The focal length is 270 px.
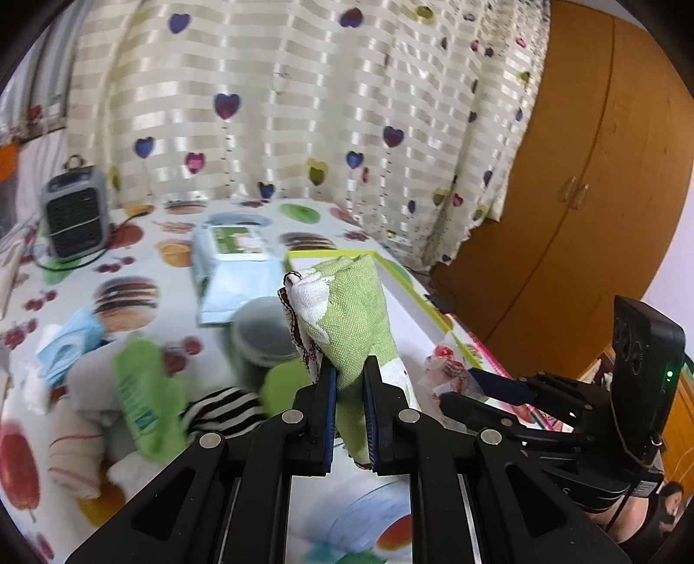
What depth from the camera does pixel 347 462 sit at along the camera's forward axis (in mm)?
191

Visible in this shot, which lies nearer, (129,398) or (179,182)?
(129,398)

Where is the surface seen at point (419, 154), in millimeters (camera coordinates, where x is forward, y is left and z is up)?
(718, -224, 431)

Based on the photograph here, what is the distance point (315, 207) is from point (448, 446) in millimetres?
594

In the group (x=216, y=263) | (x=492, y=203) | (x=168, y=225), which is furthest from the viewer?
(x=492, y=203)

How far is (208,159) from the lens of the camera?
1.552ft

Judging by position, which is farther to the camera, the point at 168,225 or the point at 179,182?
the point at 179,182

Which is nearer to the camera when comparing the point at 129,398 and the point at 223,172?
the point at 129,398

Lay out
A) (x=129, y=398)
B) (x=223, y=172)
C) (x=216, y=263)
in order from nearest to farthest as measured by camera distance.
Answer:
1. (x=129, y=398)
2. (x=216, y=263)
3. (x=223, y=172)

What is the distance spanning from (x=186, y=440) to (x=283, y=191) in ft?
1.969

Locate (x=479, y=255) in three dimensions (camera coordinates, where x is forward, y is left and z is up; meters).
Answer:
(0.965, -0.531, 0.155)

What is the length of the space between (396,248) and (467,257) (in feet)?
1.051

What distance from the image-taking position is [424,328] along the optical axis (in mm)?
347

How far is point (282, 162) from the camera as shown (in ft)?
1.878

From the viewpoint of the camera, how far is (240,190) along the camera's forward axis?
0.571m

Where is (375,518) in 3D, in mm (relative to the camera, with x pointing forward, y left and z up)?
(154, -23, -174)

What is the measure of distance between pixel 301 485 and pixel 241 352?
11.4 centimetres

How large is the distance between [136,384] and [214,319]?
10.9cm

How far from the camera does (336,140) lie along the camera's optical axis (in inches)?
22.69

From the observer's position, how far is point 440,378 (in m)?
0.183

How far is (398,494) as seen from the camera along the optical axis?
0.571ft

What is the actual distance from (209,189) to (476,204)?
845 mm

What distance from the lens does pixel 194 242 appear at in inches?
11.55
